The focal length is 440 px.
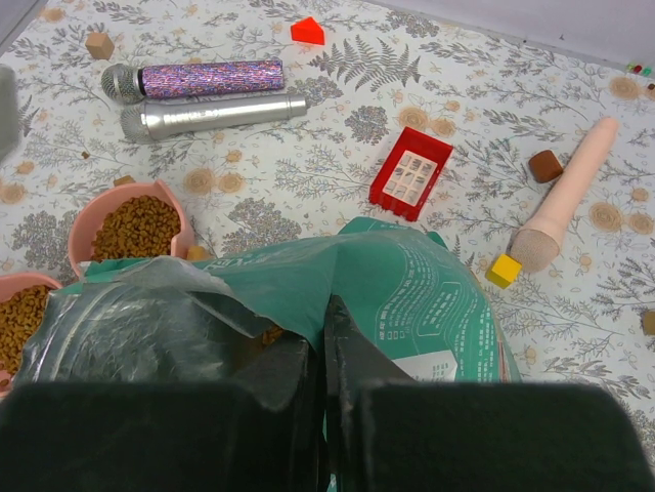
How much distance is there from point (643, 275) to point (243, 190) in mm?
477

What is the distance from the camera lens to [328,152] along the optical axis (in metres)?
0.569

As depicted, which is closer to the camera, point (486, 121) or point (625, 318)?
point (625, 318)

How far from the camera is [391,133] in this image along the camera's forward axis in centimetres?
57.8

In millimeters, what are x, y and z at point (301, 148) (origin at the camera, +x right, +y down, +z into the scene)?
(-34, -126, 572)

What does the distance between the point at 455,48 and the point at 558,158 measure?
0.214m

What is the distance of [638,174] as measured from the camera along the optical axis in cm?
54.6

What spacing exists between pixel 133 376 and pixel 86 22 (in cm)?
68.7

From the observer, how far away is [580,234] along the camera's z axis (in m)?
0.518

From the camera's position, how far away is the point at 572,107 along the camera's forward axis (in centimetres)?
58.7

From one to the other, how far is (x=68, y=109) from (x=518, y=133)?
1.993 ft

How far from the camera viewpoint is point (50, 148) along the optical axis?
0.583m

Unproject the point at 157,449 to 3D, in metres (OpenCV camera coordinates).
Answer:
(-0.012, 0.014, 0.031)

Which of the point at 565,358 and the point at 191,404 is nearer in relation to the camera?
the point at 191,404

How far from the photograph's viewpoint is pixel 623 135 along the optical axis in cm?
56.8

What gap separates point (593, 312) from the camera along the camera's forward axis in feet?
1.587

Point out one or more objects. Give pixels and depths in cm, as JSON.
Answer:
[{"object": "pouch", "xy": [410, 287], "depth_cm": 18.9}]

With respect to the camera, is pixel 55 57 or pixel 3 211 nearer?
pixel 3 211
